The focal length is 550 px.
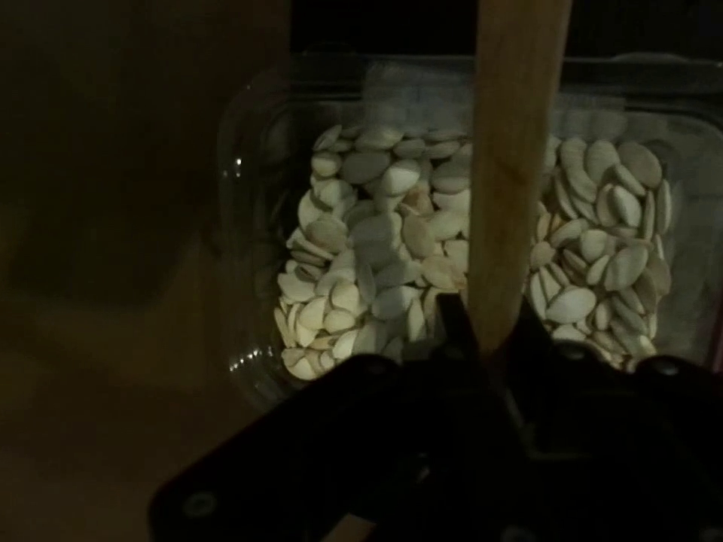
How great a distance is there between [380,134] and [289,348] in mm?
98

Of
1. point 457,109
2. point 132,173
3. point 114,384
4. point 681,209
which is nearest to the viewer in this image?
point 681,209

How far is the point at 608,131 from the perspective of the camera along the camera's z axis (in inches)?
8.41

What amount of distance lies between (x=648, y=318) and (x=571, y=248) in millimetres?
39

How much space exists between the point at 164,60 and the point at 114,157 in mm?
65

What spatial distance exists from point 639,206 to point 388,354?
0.114 m

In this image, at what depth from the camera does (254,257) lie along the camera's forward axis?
0.753 ft

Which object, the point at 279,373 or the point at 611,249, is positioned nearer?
the point at 611,249

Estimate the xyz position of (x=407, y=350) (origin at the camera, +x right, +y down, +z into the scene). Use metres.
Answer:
(0.019, 0.032, 0.223)

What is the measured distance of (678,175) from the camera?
0.676 feet

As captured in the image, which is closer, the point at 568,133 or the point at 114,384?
the point at 568,133

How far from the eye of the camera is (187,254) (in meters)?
0.353

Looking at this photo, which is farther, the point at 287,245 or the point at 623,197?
the point at 287,245

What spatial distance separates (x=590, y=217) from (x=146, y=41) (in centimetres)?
26.7

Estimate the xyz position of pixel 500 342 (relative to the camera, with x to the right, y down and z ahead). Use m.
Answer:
(0.038, 0.020, 0.150)

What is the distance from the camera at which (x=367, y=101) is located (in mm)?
224

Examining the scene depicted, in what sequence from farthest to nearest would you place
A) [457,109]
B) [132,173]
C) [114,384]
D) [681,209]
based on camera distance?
[114,384], [132,173], [457,109], [681,209]

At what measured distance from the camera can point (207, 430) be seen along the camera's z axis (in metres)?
0.398

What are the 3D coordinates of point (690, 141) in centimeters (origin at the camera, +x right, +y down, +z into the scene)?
(11.9, -4.7, 19.6)

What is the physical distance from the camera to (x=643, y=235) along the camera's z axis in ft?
0.693

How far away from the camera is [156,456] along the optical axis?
1.305ft

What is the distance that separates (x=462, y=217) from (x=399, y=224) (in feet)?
0.084

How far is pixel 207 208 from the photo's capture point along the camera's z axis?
35.0 centimetres
